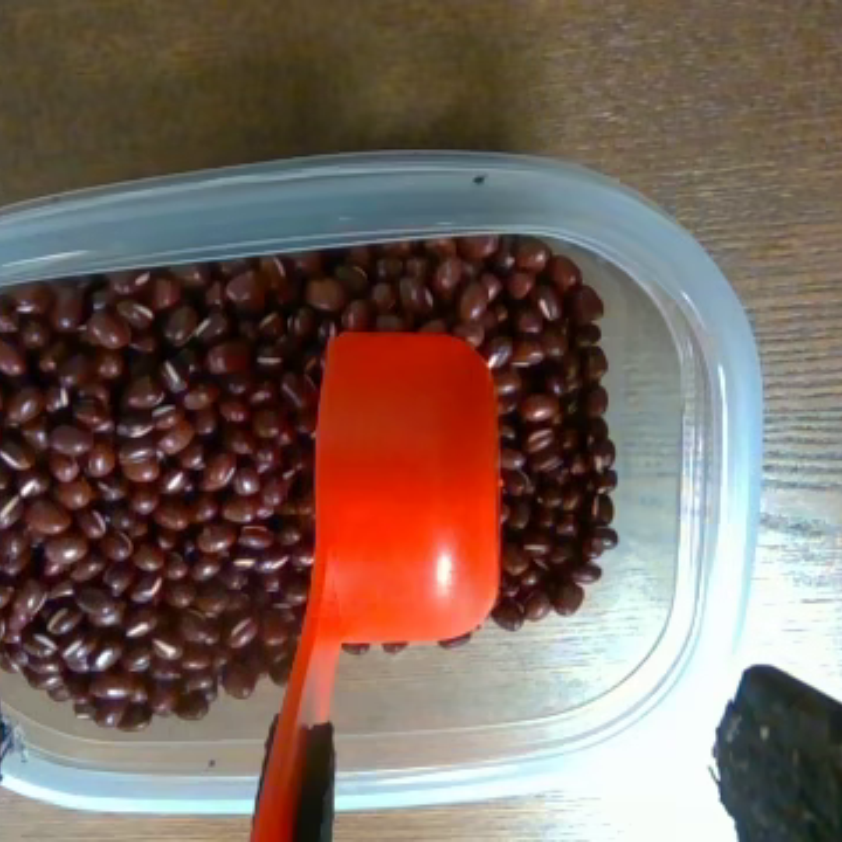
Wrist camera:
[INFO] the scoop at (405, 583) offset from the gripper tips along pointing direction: 1.3 inches
